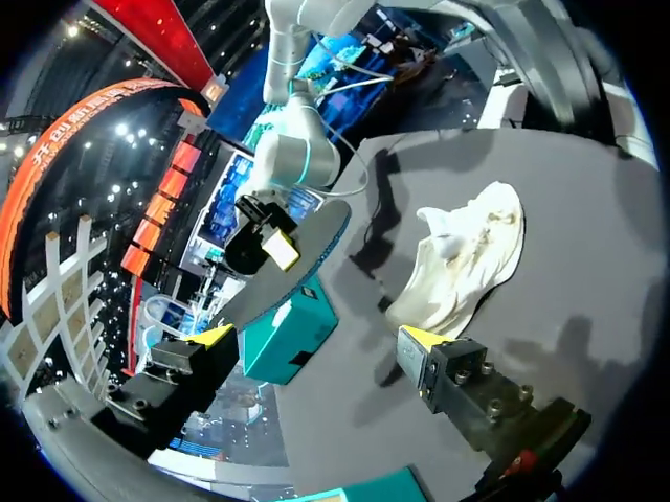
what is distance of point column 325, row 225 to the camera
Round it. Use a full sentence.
In this image, the depth of point column 325, row 225 is roughly 0.21 meters.
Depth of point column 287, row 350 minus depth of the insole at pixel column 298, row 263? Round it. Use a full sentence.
Relative to the camera, point column 287, row 350 is deeper than the insole at pixel column 298, row 263 by 0.34 meters.
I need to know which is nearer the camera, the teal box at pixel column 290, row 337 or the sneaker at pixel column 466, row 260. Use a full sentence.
Weighing the teal box at pixel column 290, row 337 against the sneaker at pixel column 466, row 260 for camera distance, the nearer is the sneaker.
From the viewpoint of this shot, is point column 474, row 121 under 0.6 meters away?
no
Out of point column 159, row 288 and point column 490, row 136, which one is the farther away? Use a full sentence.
Of point column 159, row 288 and point column 490, row 136, the one farther from the camera is point column 159, row 288.
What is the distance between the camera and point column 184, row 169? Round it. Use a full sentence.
In camera coordinates, point column 184, row 169 has a depth of 5.16 meters.
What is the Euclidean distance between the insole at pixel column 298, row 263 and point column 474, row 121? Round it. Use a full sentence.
The segment joining the insole at pixel column 298, row 263 and point column 474, row 121 has a length of 2.04 meters.
